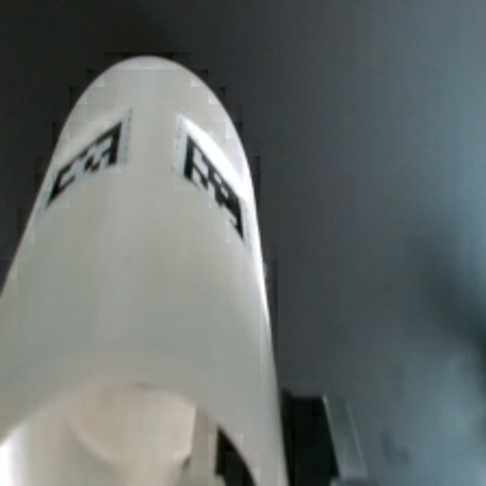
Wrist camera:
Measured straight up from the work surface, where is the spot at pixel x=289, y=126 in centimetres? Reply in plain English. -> Measured up from the work surface, the spot at pixel x=289, y=126 is at 0.0 cm.
